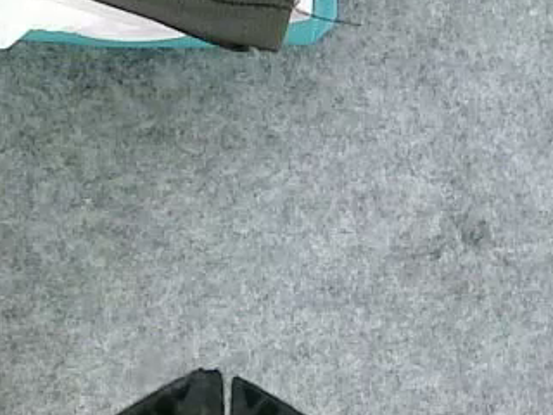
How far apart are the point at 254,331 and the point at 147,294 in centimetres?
4.4

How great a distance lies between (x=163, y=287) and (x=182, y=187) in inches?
1.46

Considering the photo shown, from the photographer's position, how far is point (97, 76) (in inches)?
10.61

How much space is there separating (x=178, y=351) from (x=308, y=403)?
0.058m

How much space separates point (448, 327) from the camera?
12.72 inches

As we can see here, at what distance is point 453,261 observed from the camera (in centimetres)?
32.1

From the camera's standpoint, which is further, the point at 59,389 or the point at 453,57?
the point at 453,57

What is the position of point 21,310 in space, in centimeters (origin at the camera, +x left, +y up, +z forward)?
(8.7, -3.5, 26.6)

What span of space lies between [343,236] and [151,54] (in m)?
0.099

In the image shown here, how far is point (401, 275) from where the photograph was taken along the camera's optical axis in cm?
31.4

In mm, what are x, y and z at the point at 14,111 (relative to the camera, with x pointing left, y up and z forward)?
(86, 31, 261)

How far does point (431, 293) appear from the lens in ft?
1.046

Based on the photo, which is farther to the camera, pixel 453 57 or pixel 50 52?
pixel 453 57

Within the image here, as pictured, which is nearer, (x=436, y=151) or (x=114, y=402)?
(x=114, y=402)

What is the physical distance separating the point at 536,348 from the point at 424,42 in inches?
5.55

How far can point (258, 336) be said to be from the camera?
11.64 inches

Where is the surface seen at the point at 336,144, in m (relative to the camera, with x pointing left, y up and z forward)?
(-0.023, 0.024, 0.300)

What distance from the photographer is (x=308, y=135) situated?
0.296 metres

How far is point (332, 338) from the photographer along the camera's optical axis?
306 millimetres

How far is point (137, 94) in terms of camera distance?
274 mm

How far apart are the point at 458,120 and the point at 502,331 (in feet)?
0.303
